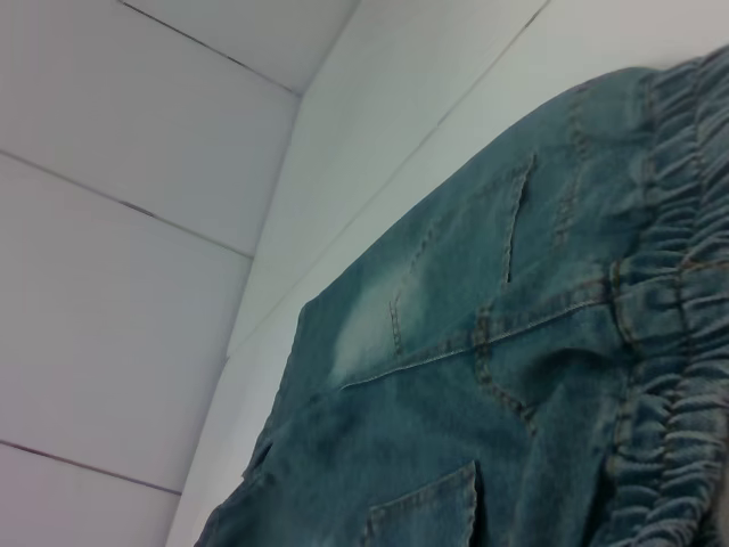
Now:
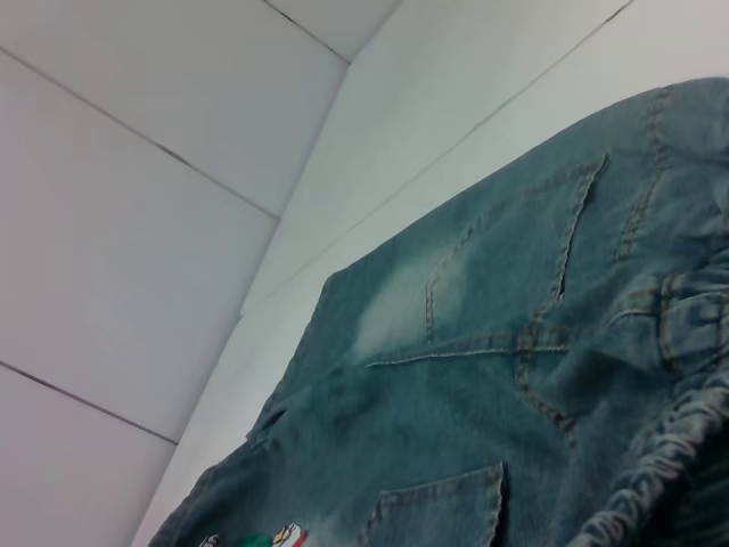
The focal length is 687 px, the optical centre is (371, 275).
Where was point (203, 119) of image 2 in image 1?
[164, 171]
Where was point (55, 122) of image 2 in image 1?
[18, 195]
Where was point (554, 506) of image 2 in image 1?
[522, 494]
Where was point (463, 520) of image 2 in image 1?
[445, 522]
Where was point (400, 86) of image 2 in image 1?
[349, 112]
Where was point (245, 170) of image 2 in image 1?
[212, 215]
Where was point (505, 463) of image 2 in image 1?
[476, 461]
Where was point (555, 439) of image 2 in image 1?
[518, 430]
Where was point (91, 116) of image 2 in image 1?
[53, 184]
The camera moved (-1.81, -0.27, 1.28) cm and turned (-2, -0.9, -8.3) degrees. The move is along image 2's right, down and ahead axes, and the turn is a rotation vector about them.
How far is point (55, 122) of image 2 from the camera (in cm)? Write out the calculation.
Same point in image 1: (18, 195)
Lens distortion: small
Without the rotation = (18, 195) rotated by (2, 0.9, 8.3) degrees = (46, 122)
Disparity in x = 46 - 55 = -9 px, too small to triangulate
Depth ≈ 98.0 cm
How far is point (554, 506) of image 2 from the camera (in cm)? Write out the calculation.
Same point in image 1: (522, 494)
Lens distortion: small
Without the rotation = (522, 494) rotated by (2, 0.9, 8.3) degrees = (500, 489)
Disparity in x = 500 - 554 = -54 px
Pixels from centre = 500 - 371 = 129 px
Depth = (focal length · move right - pixels from centre · move ahead) / disparity = (687 · (-1.81) - 129 · 1.28) / (-54) = (-1243.47 - 165.12) / (-54) = -1408.59 / (-54) = 26.1 cm
